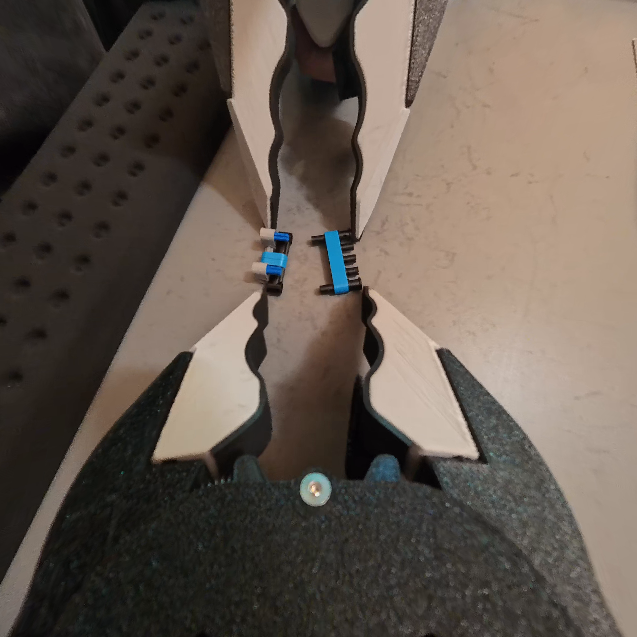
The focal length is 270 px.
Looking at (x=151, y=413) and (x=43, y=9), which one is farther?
(x=43, y=9)

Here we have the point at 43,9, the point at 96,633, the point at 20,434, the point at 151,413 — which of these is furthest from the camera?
the point at 43,9

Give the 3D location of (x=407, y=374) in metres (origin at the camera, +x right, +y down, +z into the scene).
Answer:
(0.027, 0.017, 0.082)

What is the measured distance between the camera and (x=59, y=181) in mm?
159

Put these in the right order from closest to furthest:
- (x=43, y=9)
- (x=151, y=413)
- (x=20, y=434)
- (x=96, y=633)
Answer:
(x=96, y=633), (x=151, y=413), (x=20, y=434), (x=43, y=9)

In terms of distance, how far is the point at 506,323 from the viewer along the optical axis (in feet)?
0.481

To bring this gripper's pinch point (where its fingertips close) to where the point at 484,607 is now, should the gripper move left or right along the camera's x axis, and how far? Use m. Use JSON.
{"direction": "right", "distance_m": 0.025}

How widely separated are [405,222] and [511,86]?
0.450 feet

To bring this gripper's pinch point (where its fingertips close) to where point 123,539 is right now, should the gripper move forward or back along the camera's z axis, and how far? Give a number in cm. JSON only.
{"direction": "back", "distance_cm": 10.4}

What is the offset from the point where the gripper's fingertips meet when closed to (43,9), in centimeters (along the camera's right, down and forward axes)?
(-17.6, -18.4, 2.0)

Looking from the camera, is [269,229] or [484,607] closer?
[484,607]

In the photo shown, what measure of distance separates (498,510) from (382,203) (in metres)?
0.163

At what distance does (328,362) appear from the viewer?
5.71 inches

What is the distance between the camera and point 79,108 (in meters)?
0.174

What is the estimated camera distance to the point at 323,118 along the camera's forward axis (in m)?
0.191

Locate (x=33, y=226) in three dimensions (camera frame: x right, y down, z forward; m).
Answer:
(-0.161, -0.052, 0.151)

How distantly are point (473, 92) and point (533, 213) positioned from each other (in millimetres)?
103

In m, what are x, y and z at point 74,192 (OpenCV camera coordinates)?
(-0.143, -0.074, 0.156)

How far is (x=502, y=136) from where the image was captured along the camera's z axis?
0.180 meters

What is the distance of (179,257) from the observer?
0.166m

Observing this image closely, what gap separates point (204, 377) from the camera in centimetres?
8.1

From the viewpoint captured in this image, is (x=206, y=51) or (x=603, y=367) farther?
(x=206, y=51)

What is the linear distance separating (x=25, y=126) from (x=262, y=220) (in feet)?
0.599

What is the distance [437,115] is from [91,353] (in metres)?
0.263

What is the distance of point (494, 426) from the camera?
6.7 cm

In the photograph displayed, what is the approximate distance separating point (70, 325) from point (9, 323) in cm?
3.1

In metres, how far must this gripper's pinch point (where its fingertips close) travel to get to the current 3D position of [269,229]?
0.045
